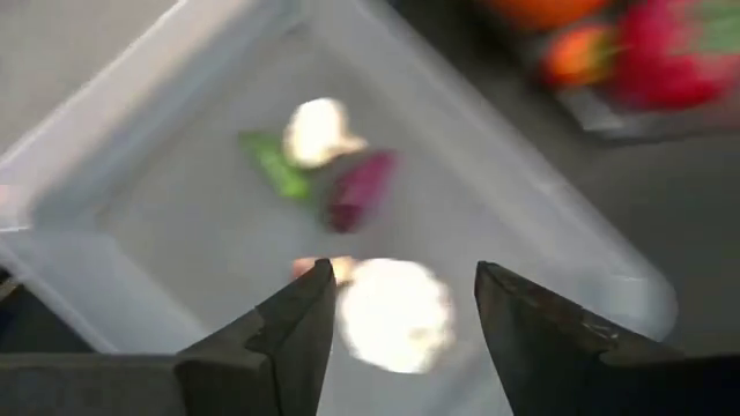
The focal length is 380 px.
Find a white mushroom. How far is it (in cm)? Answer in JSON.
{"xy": [393, 314], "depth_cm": 18.6}
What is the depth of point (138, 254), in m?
0.214
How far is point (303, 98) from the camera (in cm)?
22.5
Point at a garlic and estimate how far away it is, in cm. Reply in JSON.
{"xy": [319, 130], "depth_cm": 21.5}
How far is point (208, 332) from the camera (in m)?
0.216
